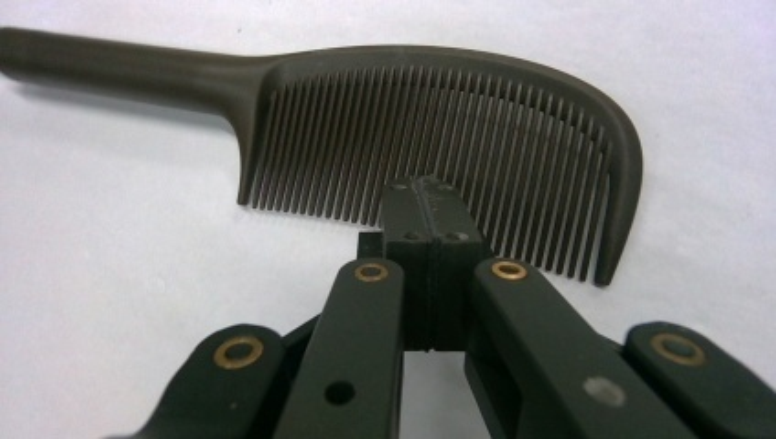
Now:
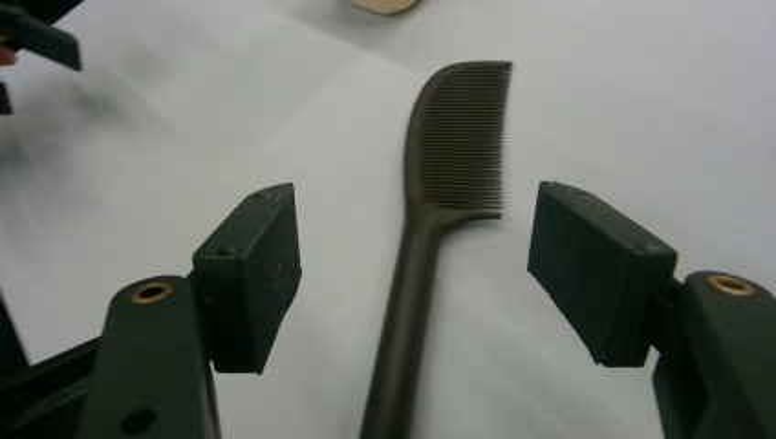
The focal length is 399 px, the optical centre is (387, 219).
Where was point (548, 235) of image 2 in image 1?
on the gripper
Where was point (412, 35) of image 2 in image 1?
out of view
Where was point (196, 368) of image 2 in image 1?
on the gripper
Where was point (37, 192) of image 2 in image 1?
out of view
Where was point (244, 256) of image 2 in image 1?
on the gripper
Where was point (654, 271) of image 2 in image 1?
on the gripper
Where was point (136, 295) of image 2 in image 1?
on the gripper
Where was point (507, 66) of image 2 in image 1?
out of view
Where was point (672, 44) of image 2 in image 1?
out of view
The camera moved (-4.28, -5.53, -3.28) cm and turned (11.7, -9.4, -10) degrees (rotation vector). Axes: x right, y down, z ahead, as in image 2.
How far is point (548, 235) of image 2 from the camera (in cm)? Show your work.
Same point in image 1: it moves with the camera, so can't triangulate
Depth by eye ≈ 10.0 cm
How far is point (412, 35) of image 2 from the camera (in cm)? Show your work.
Same point in image 1: out of view, so can't triangulate
Depth by eye ≈ 26.6 cm
